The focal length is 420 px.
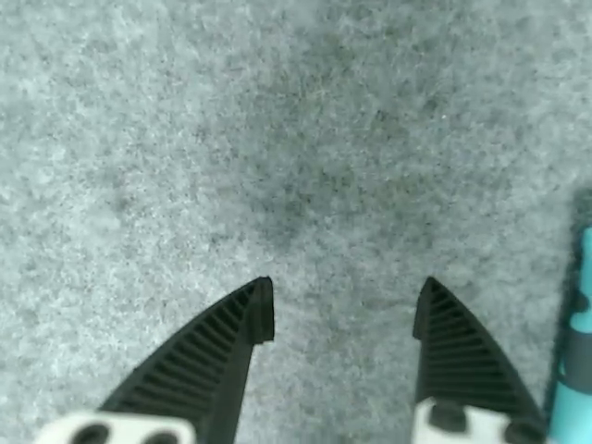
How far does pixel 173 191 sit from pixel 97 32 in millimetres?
51

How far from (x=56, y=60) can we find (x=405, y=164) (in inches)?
4.32

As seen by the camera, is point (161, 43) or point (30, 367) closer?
point (161, 43)

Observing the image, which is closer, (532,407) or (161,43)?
(532,407)

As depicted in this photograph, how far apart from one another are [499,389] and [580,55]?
102 millimetres

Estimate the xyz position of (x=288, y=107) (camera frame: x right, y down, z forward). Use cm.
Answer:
(-0.2, -3.5, 12.8)

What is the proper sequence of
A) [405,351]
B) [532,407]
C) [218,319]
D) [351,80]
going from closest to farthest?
[532,407], [218,319], [351,80], [405,351]

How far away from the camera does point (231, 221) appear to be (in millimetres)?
137

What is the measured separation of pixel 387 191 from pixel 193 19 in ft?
0.254

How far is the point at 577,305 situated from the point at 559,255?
0.058 feet

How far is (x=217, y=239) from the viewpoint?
13.8 centimetres

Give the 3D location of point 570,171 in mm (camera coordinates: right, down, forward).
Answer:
(87, -17, 132)

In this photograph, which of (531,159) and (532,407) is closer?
(532,407)

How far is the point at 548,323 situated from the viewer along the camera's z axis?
0.145 meters

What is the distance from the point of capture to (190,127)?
0.129 m

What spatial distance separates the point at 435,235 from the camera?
13.8 cm

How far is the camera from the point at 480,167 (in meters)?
0.132

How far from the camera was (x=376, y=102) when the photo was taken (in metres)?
0.127

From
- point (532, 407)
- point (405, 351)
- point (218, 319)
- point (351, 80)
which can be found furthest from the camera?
point (405, 351)

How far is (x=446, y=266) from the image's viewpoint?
0.140 metres

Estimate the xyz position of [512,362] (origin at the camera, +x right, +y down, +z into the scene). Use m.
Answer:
(0.078, 0.049, 0.150)

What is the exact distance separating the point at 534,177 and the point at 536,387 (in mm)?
77

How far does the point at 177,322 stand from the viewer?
0.146 meters
